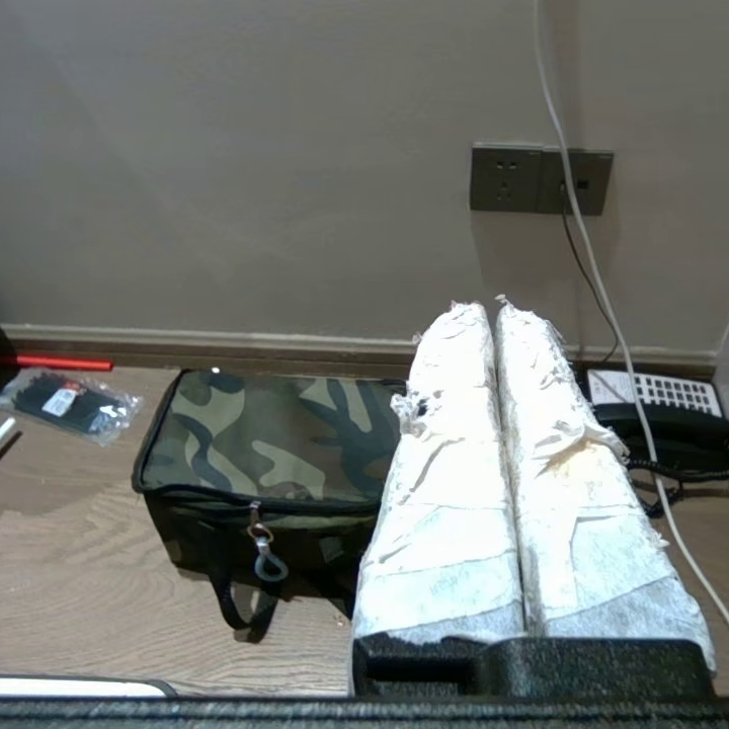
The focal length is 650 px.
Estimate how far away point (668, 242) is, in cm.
88.4
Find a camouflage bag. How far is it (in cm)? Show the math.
Pixel: (263, 462)
Opposite edges: (256, 639), (271, 375)
Span in the image = √((271 − 256)² + (639 − 375)²) = 264 px
Actual span ≈ 31.7 cm
Distance = focal length × actual span ÷ span in the image = 650 × 31.7 ÷ 264 = 78.0 cm
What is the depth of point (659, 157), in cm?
79.9
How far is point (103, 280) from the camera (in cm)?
97.3
